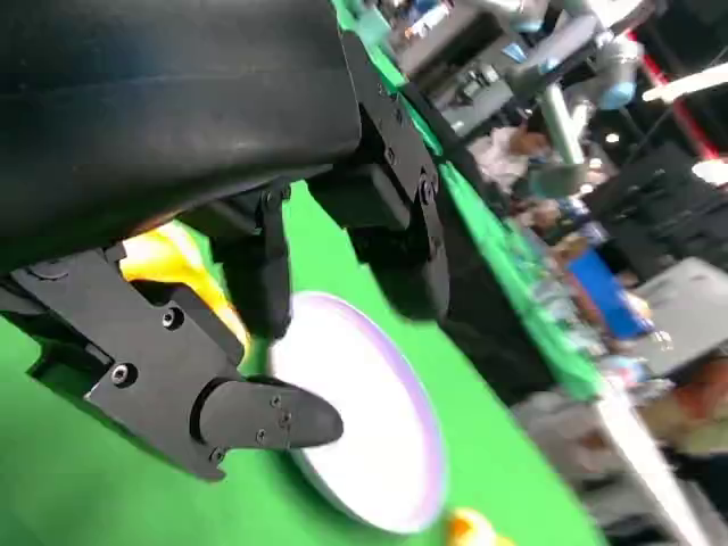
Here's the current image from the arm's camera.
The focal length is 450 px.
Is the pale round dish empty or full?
The part of the dish that can be seen looks empty.

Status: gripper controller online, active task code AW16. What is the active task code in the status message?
AW16

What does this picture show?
A black robotic gripper is over a bright green surface with a pale round dish and yellow objects on it, with a blurry, cluttered room in the background.

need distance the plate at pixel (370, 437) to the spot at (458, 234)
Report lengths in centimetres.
approximately 75.6 centimeters

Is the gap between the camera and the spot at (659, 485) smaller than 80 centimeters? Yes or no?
no

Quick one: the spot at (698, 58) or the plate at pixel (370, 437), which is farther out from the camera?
the spot at (698, 58)

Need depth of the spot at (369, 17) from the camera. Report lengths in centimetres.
approximately 113.7 centimeters

